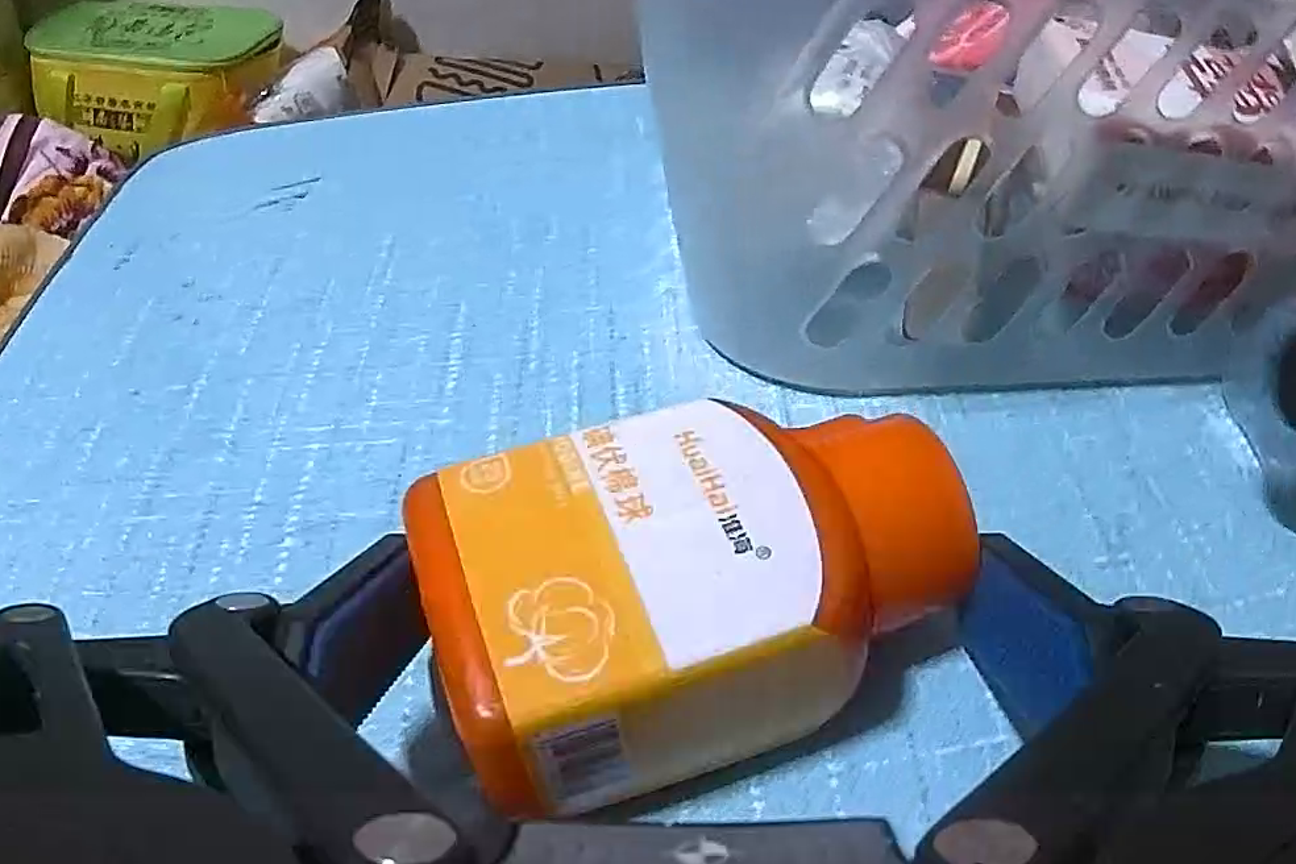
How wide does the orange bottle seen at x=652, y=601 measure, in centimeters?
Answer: 5.0 centimeters
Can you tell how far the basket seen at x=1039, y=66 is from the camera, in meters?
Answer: 0.154 meters
